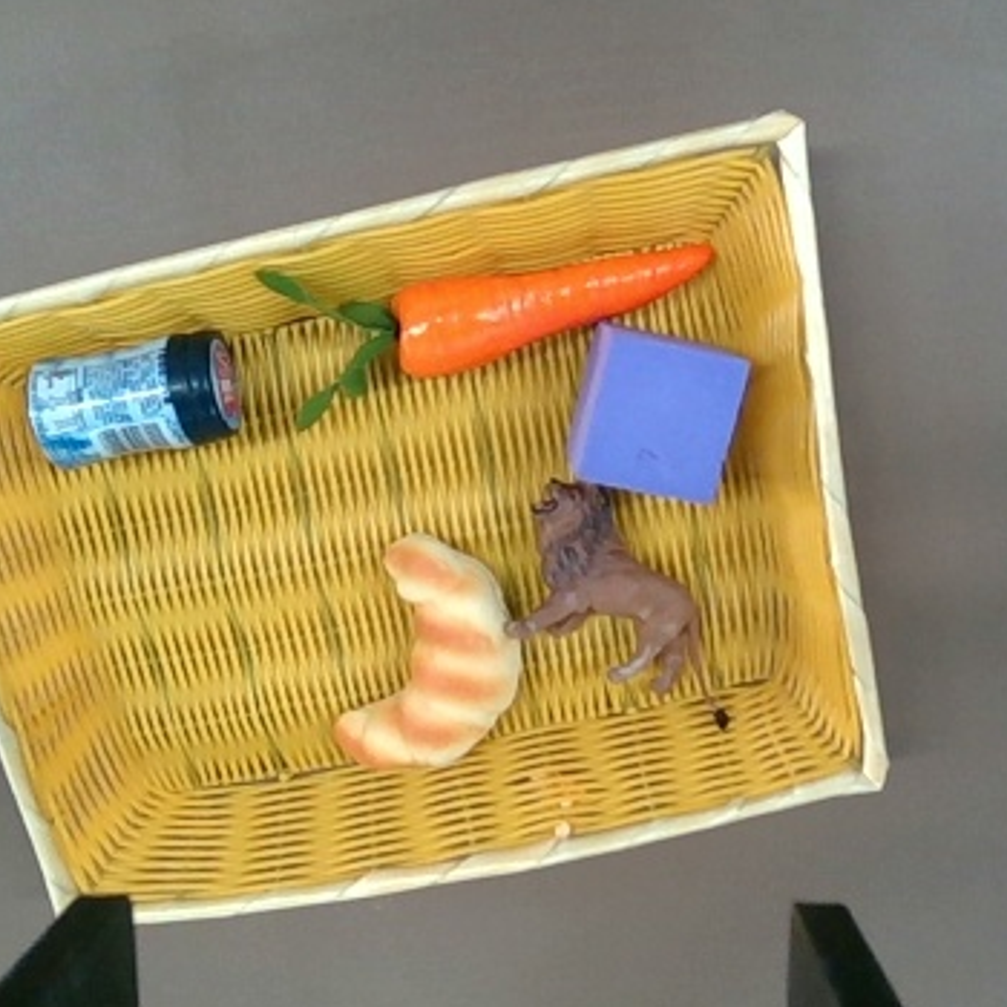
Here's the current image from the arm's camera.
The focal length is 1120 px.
In the camera's frame, with x right, y down, z forward, what is the (x, y, z) position of the striped croissant toy in cm? -> (-3.7, 6.4, 51.1)
The camera defines the axes x right, y down, z forward. What's the position of the carrot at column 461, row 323 relative to it in cm? -> (-3.7, -8.4, 47.3)
